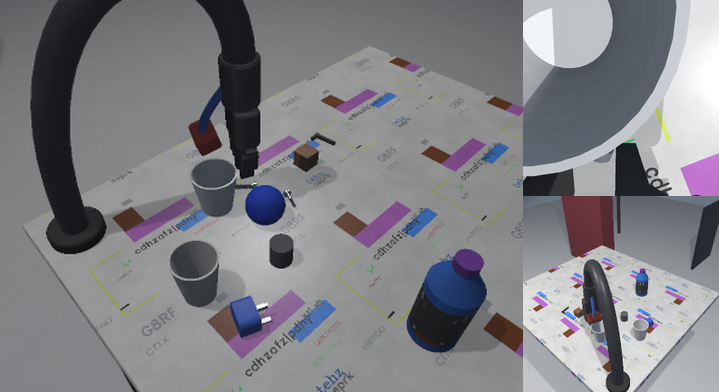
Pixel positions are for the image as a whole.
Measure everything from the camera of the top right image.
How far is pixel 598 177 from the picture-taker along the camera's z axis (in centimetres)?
14.8

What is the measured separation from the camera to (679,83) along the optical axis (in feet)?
0.427

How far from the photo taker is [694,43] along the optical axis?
123mm

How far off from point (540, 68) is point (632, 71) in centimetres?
6.1

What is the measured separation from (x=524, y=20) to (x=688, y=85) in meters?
0.098

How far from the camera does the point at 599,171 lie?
14.7cm

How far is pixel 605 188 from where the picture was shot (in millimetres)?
152

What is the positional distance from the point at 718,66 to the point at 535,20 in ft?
0.346

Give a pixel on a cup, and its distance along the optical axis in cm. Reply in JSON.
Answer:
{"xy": [555, 79], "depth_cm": 10.4}

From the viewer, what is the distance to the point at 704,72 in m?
0.129

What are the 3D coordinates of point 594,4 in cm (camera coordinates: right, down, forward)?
(-1.3, -4.8, 11.0)

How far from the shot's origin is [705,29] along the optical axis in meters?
0.121

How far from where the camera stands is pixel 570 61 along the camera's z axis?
118 millimetres

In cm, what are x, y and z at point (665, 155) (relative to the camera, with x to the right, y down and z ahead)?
(3.0, 3.9, 14.6)
